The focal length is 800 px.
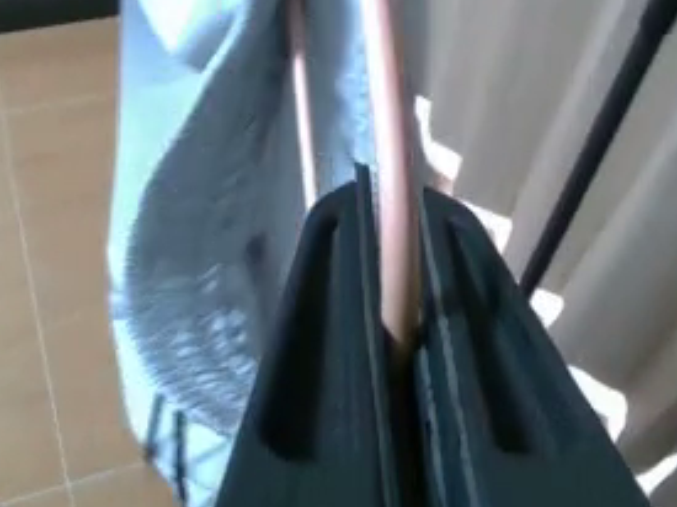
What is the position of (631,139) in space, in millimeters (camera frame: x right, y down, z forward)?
(374, -146, 1019)

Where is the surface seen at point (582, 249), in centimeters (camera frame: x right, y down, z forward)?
(36.4, -0.5, 119.6)

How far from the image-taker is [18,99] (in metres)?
1.557

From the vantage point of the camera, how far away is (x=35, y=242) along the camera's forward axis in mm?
1357

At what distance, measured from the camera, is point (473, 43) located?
47.23 inches

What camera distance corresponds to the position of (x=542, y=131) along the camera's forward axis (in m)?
1.209

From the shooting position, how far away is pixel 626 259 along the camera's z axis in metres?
1.047

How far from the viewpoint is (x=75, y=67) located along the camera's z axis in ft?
5.287

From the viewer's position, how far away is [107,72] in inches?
63.26

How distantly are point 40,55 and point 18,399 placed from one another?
2.567 ft

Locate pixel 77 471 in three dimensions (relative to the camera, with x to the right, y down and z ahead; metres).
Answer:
(-0.368, 0.308, 1.129)

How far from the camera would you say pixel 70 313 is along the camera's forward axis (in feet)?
4.198

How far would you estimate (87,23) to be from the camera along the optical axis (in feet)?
5.561
